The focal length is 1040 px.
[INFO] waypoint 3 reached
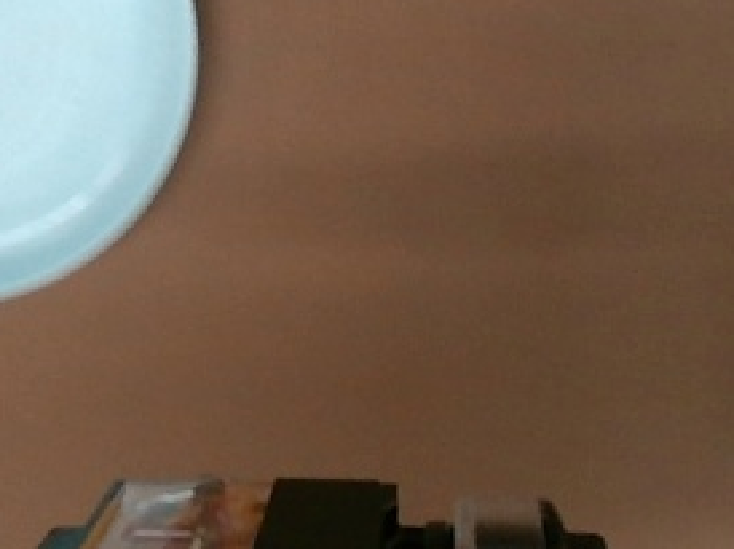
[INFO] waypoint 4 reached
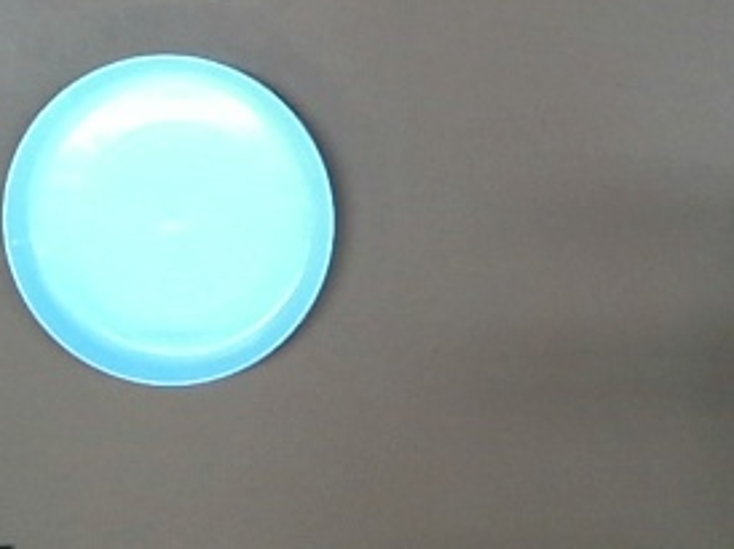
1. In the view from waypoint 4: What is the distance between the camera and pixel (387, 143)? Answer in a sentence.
The distance between the camera and pixel (387, 143) comes out to 23.3 inches.
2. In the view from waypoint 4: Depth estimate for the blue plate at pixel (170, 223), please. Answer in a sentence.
The blue plate at pixel (170, 223) appears at a camera distance of 23.4 inches.
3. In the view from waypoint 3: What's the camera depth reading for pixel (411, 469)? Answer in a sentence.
The z-distance from the camera to pixel (411, 469) is 17.3 inches.
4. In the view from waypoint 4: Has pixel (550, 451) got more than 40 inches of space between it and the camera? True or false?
false
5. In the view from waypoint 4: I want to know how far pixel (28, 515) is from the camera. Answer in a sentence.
Pixel (28, 515) has a depth from the camera of 24.5 inches.
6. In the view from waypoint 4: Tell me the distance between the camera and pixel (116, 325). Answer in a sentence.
The camera sees pixel (116, 325) at a depth of 23.8 inches.
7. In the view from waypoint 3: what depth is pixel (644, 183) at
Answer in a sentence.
The z-distance from the camera to pixel (644, 183) is 15.9 inches.
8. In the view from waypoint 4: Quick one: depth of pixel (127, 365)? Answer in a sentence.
From where the picture was taken, pixel (127, 365) is about 23.5 inches away.
